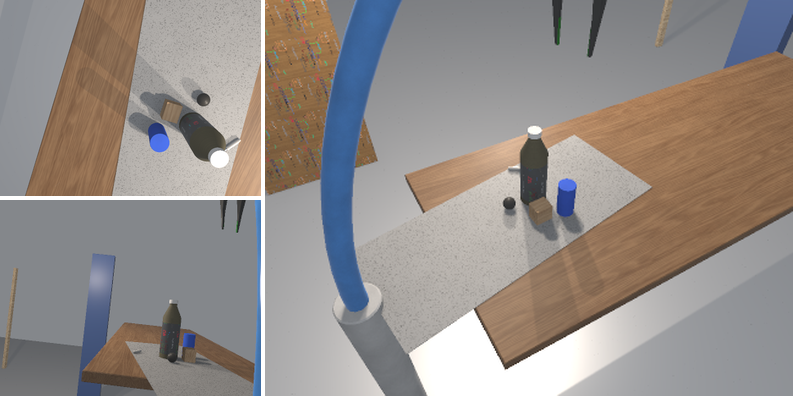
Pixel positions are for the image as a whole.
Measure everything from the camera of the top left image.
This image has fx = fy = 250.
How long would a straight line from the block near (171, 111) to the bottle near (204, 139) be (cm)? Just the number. 12.5
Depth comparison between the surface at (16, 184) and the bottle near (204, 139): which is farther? surface at (16, 184)
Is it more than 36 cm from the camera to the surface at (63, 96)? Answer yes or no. Yes.
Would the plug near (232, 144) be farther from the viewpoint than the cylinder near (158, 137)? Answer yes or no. Yes.
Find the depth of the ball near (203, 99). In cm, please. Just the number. 55.1
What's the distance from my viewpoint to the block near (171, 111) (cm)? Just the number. 54.4
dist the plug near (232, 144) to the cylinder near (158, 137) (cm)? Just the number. 20.5
